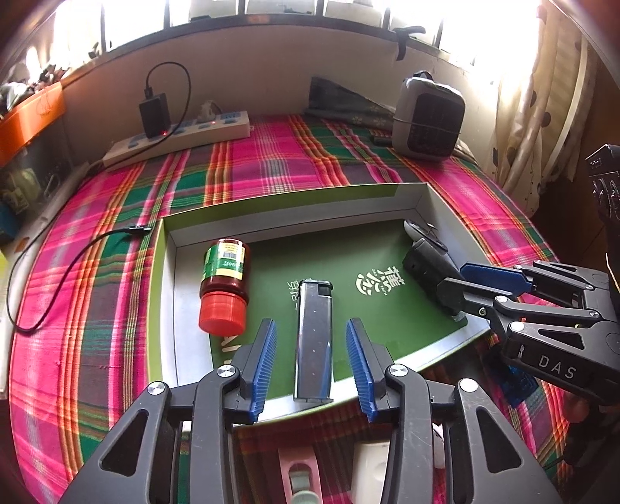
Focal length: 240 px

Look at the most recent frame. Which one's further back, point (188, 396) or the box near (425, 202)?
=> The box near (425, 202) is the more distant one.
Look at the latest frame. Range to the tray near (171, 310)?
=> It's roughly 0.140 m from the lens.
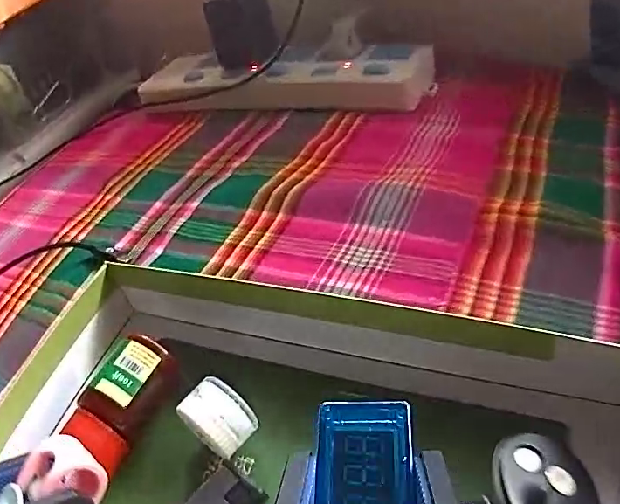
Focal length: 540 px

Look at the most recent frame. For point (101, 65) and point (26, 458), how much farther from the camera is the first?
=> Point (101, 65) is 0.452 m farther back.
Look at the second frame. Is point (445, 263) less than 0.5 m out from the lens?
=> Yes
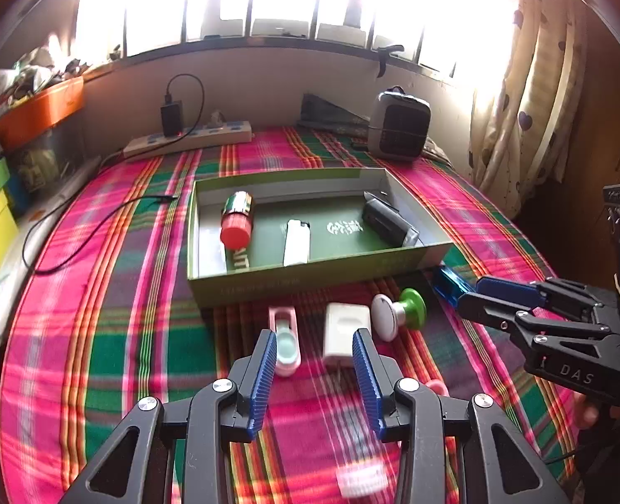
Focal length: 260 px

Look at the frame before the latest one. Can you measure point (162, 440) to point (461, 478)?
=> approx 0.119 m
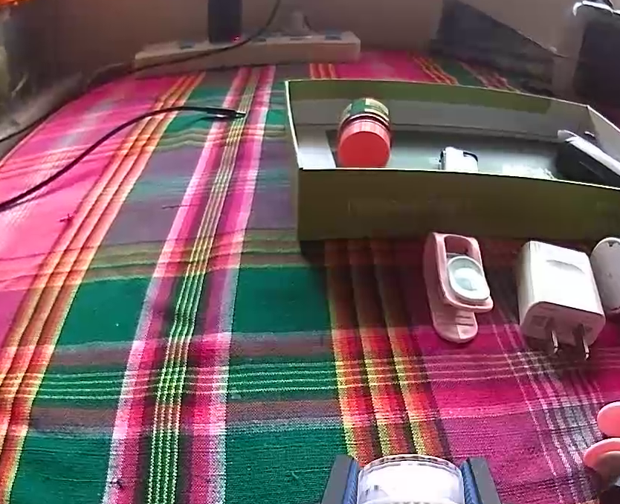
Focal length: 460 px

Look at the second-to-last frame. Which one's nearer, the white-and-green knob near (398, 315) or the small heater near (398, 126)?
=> Going with the white-and-green knob.
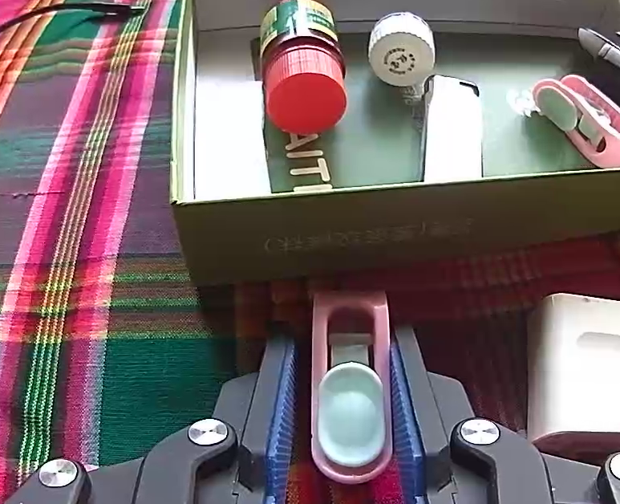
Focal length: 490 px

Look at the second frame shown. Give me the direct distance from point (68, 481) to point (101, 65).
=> Estimated: 0.575 m.
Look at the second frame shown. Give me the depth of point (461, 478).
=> Somewhere near 0.168 m.
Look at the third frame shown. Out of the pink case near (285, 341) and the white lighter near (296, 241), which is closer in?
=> Going with the pink case.
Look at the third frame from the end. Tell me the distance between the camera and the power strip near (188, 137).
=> Approximately 0.399 m.
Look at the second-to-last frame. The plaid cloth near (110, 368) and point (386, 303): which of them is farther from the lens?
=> Point (386, 303).
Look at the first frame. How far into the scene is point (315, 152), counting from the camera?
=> I'd say 0.302 m.
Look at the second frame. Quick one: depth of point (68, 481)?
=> Approximately 0.150 m.
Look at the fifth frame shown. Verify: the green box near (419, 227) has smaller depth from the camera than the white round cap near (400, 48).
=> Yes
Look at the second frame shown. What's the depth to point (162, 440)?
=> It's 0.205 m away.
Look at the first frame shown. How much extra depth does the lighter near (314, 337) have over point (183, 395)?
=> By about 0.067 m.
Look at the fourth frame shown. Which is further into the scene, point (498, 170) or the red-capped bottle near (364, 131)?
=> I think point (498, 170).
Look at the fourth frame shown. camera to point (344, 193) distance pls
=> Approximately 0.192 m.
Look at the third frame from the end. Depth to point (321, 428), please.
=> Somewhere near 0.131 m.
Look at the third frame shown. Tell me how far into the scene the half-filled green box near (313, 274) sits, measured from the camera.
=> It's about 0.192 m away.
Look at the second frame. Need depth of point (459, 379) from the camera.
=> 0.193 m or so.
